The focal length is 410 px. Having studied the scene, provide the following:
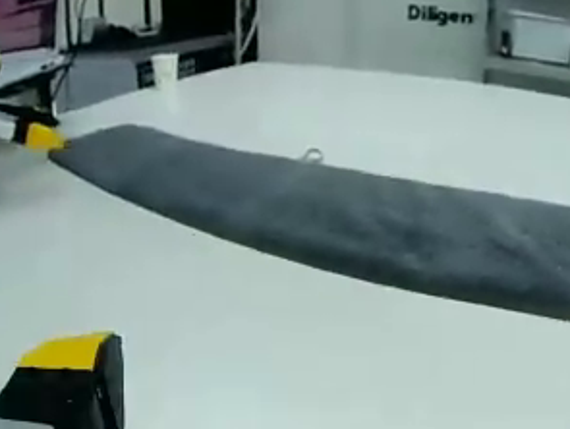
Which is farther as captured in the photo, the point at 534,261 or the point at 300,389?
the point at 534,261

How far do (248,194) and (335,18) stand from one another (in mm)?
2594

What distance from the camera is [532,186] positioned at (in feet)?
1.416

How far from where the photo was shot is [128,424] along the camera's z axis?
0.198m

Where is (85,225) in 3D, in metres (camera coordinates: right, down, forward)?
(-0.208, 0.017, 0.393)

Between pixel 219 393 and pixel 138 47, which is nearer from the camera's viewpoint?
pixel 219 393

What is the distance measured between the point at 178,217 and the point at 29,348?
0.199 m

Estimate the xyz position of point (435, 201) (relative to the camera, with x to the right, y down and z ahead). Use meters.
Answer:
(0.149, -0.010, 0.387)

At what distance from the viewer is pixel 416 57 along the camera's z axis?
2.578 meters

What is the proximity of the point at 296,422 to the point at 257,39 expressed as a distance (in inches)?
122.04

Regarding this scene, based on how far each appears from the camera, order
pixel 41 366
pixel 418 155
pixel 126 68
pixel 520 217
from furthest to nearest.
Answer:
pixel 126 68, pixel 418 155, pixel 520 217, pixel 41 366

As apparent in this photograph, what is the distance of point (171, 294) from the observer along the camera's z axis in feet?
0.989

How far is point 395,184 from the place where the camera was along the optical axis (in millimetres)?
421

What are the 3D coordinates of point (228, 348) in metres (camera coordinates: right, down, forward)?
(-0.037, 0.087, 0.253)

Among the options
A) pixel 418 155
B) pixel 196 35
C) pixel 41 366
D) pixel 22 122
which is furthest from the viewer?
pixel 196 35

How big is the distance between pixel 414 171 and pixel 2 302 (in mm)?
470

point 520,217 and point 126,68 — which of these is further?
point 126,68

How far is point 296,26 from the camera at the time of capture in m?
2.758

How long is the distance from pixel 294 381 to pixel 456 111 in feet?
2.244

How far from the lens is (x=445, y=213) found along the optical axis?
367 mm

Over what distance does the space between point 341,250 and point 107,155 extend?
1.247 feet

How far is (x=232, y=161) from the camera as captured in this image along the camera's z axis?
49.5 cm

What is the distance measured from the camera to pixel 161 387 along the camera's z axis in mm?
224
